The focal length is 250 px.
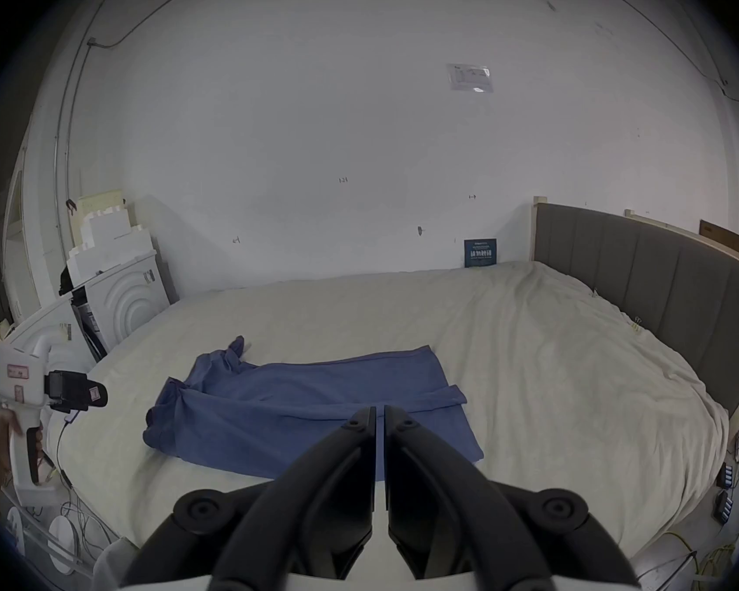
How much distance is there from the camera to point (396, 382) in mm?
456

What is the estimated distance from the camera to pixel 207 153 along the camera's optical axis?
105.1 centimetres

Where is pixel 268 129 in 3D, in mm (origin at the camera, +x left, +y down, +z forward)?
(513, -835, 1009)

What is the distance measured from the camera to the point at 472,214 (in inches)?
43.54

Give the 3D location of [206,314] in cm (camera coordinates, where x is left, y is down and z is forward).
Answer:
(70.6, 7.3, 93.0)

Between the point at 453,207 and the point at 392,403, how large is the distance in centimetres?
99.9

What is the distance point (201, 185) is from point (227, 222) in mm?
298

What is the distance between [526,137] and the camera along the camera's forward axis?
0.924 metres

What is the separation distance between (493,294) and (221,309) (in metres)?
1.064

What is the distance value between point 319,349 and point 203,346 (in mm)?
414

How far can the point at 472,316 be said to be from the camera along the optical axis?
0.641 m

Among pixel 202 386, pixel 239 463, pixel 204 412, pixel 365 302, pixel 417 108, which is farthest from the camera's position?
pixel 417 108

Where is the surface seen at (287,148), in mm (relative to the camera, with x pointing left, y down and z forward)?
(403, -724, 1045)

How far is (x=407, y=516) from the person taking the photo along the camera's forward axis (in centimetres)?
7.1

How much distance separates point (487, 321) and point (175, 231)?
1.724 m

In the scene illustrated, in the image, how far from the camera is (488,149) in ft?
3.206

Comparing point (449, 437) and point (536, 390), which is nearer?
point (449, 437)

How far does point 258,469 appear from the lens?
300 millimetres

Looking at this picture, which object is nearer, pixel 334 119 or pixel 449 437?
pixel 449 437

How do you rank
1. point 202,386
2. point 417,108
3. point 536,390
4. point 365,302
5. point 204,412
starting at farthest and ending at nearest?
point 417,108
point 365,302
point 202,386
point 204,412
point 536,390

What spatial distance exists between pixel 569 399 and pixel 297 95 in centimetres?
150.7

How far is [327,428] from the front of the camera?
1.233 feet
